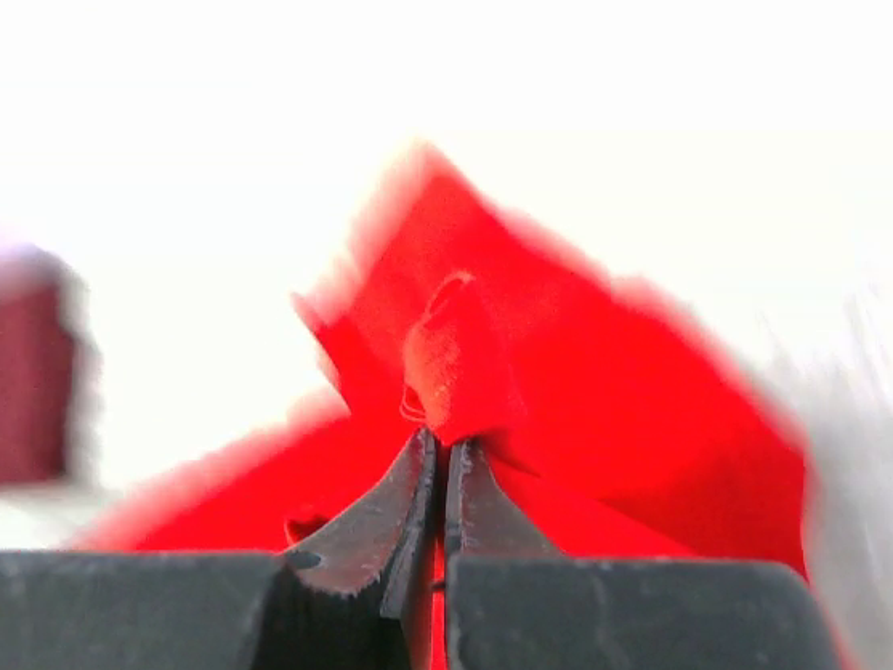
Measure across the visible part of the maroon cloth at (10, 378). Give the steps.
True size ≈ 21.3 cm
Opposite edges: (10, 260), (10, 483)
Size in the image = 483 − 260 = 223 px
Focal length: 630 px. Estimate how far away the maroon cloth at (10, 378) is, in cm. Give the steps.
Distance = focal length × true size ÷ size in the image = 630 × 21.3 ÷ 223 = 60.2 cm
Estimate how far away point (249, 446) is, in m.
0.482
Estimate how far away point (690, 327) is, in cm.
35.0
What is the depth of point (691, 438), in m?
0.336
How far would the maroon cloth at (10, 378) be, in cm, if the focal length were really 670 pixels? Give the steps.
Distance = focal length × true size ÷ size in the image = 670 × 21.3 ÷ 223 = 64.0 cm
